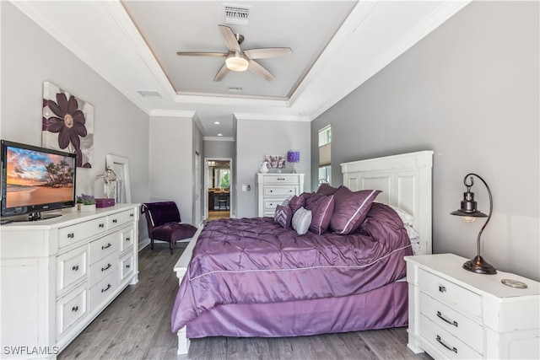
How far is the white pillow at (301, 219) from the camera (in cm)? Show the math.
Endpoints: (301, 206), (301, 234)
Actual size ≈ 27.3 cm
Size in pixels = 234 − 206 = 28 px
Focal length ≈ 250 px
Depth = focal length × actual size / size in pixels = 250 × 27.3 / 28 = 243.8 cm
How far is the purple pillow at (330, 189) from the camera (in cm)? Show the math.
Endpoints: (316, 191), (341, 186)
Actual size ≈ 33.4 cm
Size in pixels = √((341 − 316)² + (191 − 186)²) = 25 px
Depth = focal length × actual size / size in pixels = 250 × 33.4 / 25 = 334.0 cm
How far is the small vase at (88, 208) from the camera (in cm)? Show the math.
Endpoints: (78, 208), (96, 208)
Actual size ≈ 17.0 cm
Size in pixels = 96 − 78 = 18 px
Depth = focal length × actual size / size in pixels = 250 × 17.0 / 18 = 236.1 cm
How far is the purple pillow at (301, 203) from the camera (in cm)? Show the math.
Endpoints: (289, 207), (311, 194)
Actual size ≈ 31.6 cm
Size in pixels = √((311 − 289)² + (207 − 194)²) = 26 px
Depth = focal length × actual size / size in pixels = 250 × 31.6 / 26 = 303.8 cm
